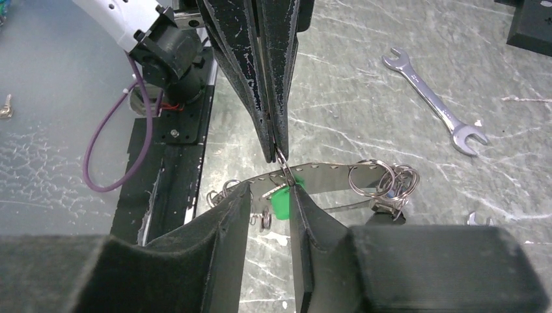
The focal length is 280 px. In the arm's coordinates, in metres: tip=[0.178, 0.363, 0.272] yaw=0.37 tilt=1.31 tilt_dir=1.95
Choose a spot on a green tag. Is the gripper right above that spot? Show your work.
Green tag: at (280, 195)
Going straight down, the gripper lands at: (273, 200)
Gap right in the image: about 0.004 m
Gap up in the image: about 0.003 m
Image right, in the arm's axes = (cos(yaw), sin(yaw)) = (cos(0.37), sin(0.37)) = (0.932, 0.362)
Image up, in the arm's axes = (-sin(yaw), cos(yaw)) = (-0.362, 0.932)
Move = gap right * image right + gap up * image up = 0.004 * (0.932, 0.362) + 0.003 * (-0.362, 0.932) = (0.003, 0.004) m
Target = tip + move = (0.178, 0.363) + (0.003, 0.004) = (0.181, 0.367) m
Distance to move = sqrt(0.003^2 + 0.004^2) = 0.005 m
Lined up (within 0.02 m)? 0.005 < 0.02, so yes
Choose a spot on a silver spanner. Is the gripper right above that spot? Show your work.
Silver spanner: at (463, 130)
Going straight down, the gripper lands at: (273, 200)
Gap right in the image: about 0.271 m
Gap up in the image: about 0.170 m
Image right, in the arm's axes = (cos(yaw), sin(yaw)) = (cos(0.37), sin(0.37)) = (0.932, 0.362)
Image up, in the arm's axes = (-sin(yaw), cos(yaw)) = (-0.362, 0.932)
Move = gap right * image right + gap up * image up = 0.271 * (0.932, 0.362) + 0.170 * (-0.362, 0.932) = (0.191, 0.257) m
Target = tip + move = (0.178, 0.363) + (0.191, 0.257) = (0.369, 0.620) m
Distance to move = sqrt(0.191^2 + 0.257^2) = 0.320 m
Lined up (within 0.02 m)? 0.320 >= 0.02, so no
